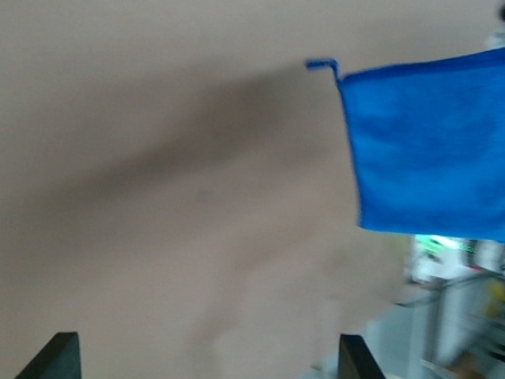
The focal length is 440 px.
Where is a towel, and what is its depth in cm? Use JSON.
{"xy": [448, 132], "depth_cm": 40.8}
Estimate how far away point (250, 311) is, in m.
0.822
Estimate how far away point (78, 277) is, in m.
0.602
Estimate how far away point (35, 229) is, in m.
0.550
